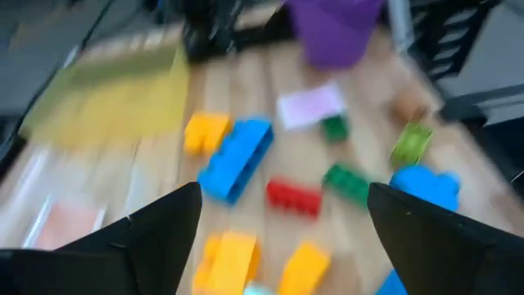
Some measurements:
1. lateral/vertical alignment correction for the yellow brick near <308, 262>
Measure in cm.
3.3 centimetres to the right, then 13.5 centimetres down
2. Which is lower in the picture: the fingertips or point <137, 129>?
the fingertips
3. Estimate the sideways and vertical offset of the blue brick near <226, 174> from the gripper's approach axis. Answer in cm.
5.9 centimetres to the left, then 9.0 centimetres down
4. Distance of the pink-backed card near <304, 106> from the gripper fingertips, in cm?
31.2 centimetres
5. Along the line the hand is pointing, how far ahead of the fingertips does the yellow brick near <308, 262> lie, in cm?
10.8 centimetres
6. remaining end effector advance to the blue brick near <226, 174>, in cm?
21.2 centimetres
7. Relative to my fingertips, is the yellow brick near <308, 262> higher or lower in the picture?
lower
